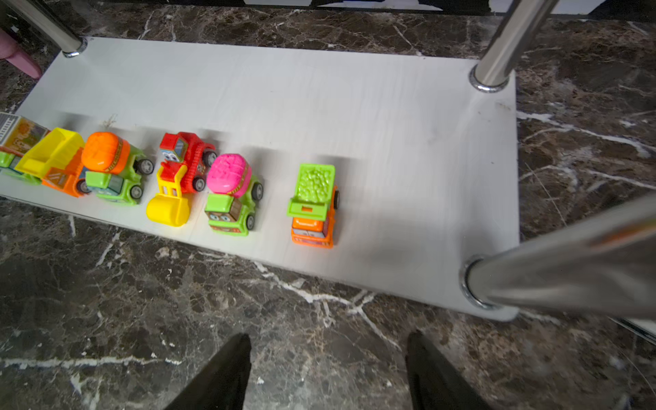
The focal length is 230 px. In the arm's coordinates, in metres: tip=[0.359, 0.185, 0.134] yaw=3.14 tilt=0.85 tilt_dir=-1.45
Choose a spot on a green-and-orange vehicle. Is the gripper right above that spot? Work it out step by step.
Green-and-orange vehicle: pixel (315, 201)
Where the gripper would land: (344, 324)
Offset right in the image ~ -0.011 m
Offset up in the image ~ 0.072 m
Image right, in the arm's axes = (cos(yaw), sin(yaw)) = (cos(3.14), sin(3.14)) = (-1.000, 0.002)
Image up, in the arm's axes = (-sin(yaw), cos(yaw)) = (-0.002, -1.000)
Move = offset right * image right + offset up * image up = -0.011 * (-1.000, 0.002) + 0.072 * (-0.002, -1.000) = (0.011, -0.072) m
New position = tip + move = (0.359, 0.185) + (0.011, -0.072) = (0.370, 0.113) m
Length of the move = sqrt(0.011**2 + (-0.072)**2) = 0.073 m
Lined up (within 0.02 m)? 0.073 >= 0.02, so no
